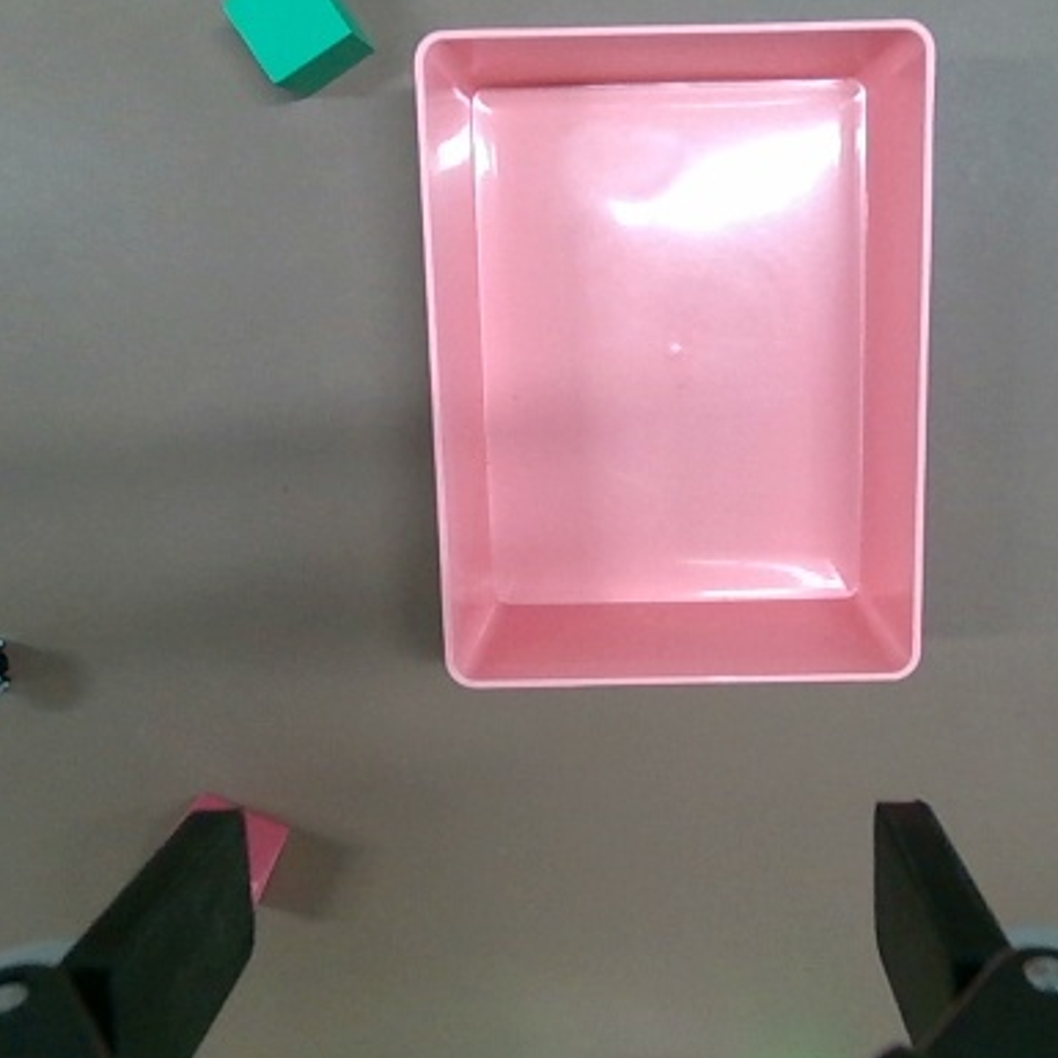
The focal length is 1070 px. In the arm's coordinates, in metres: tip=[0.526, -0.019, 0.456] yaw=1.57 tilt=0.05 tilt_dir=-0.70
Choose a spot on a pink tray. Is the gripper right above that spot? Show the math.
Pink tray: pixel (449, 361)
Spot straight below the gripper: (634, 411)
Offset right in the image ~ -0.092 m
Offset up in the image ~ 0.036 m
Image right, in the arm's axes = (cos(yaw), sin(yaw)) = (cos(1.57), sin(1.57)) = (0.001, 1.000)
Image up, in the arm's axes = (-sin(yaw), cos(yaw)) = (-1.000, 0.001)
Move = offset right * image right + offset up * image up = -0.092 * (0.001, 1.000) + 0.036 * (-1.000, 0.001) = (-0.036, -0.092) m
New position = tip + move = (0.526, -0.019) + (-0.036, -0.092) = (0.490, -0.111) m
Distance to move = sqrt((-0.036)**2 + (-0.092)**2) = 0.099 m
Lined up (within 0.02 m)? 0.099 >= 0.02, so no
